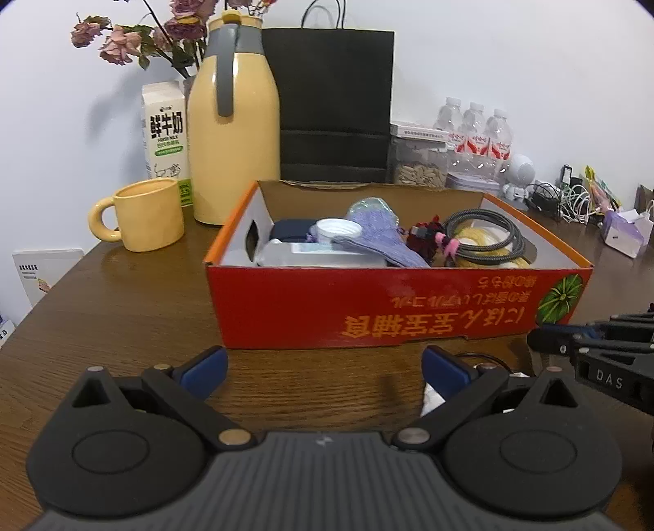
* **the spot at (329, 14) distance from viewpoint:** 46.2 centimetres
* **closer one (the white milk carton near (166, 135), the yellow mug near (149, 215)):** The yellow mug
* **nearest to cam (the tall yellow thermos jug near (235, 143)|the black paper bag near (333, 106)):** The tall yellow thermos jug
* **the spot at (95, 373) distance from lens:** 7.3 centimetres
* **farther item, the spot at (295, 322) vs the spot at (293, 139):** The spot at (293, 139)
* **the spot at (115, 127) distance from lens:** 54.3 centimetres
